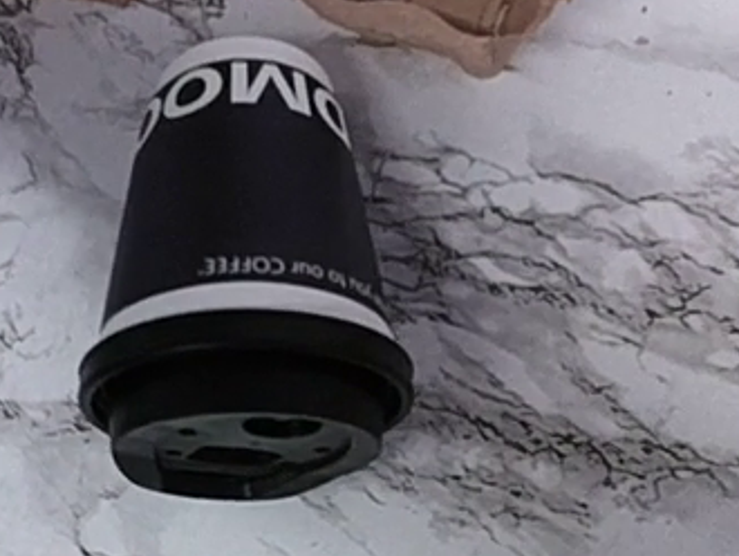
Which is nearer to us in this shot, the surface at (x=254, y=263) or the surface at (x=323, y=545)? the surface at (x=254, y=263)
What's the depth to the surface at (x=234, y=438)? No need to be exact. 18 centimeters
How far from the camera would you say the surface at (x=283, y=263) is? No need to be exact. 18 centimeters
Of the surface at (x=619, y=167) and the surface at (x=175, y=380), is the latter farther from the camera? no
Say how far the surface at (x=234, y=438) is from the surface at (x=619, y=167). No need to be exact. 17 centimeters
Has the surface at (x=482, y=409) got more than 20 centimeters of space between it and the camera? yes
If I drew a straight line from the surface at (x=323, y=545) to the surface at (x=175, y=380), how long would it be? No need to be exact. 9 centimeters
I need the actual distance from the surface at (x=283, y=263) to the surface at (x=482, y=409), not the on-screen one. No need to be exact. 10 centimeters
